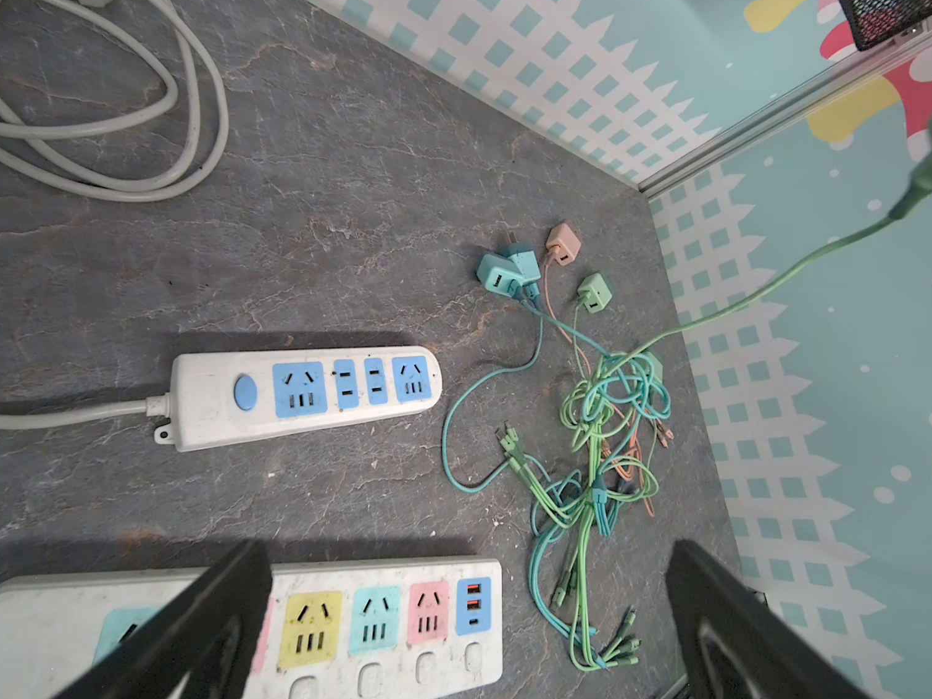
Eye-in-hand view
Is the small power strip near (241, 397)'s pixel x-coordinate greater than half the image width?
No.

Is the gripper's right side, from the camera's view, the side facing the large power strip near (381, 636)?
No.

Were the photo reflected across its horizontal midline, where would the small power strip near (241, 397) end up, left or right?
Left.

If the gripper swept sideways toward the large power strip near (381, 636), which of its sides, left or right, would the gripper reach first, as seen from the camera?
Right.

